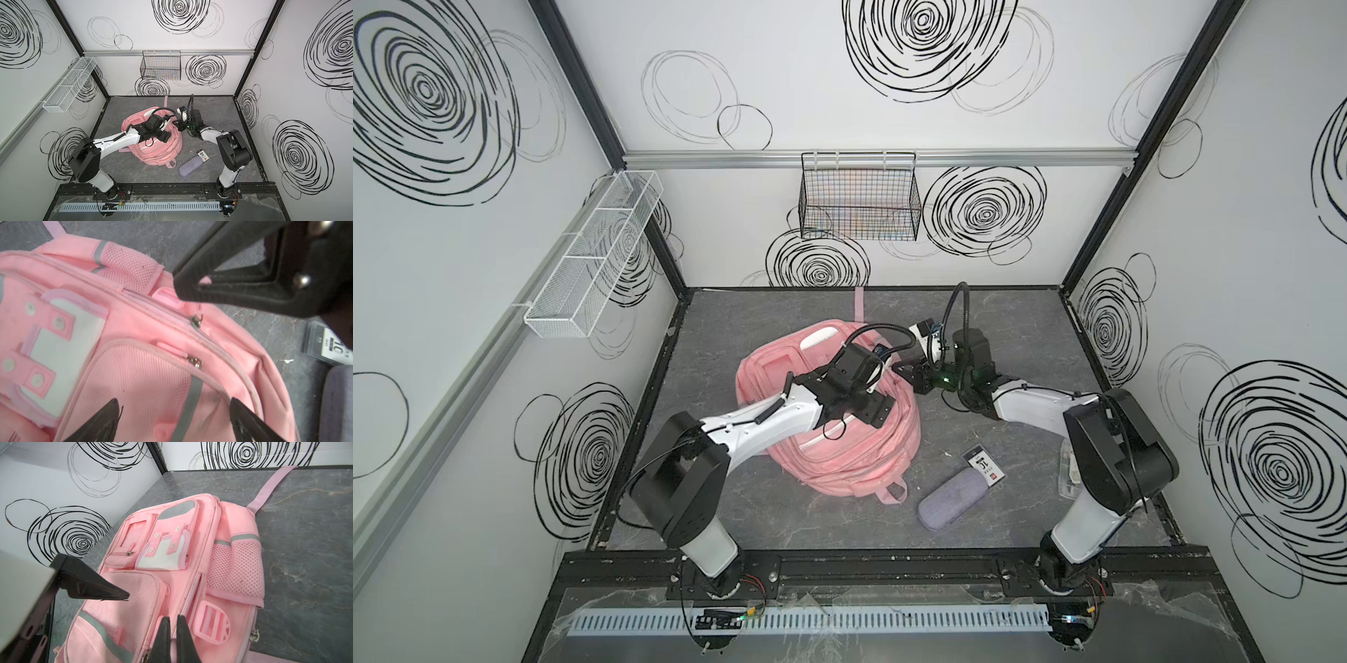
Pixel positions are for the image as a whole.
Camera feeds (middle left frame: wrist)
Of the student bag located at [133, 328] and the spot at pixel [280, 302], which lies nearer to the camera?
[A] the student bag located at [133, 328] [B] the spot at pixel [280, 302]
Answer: B
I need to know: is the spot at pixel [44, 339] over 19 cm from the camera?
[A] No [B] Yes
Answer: A
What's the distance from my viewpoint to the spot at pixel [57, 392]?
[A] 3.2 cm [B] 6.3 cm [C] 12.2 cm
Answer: C
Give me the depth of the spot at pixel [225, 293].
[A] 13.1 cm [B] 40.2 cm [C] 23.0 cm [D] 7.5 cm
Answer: D
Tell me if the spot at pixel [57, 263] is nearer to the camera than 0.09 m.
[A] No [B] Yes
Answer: A
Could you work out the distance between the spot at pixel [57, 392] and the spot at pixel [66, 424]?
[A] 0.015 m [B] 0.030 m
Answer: B
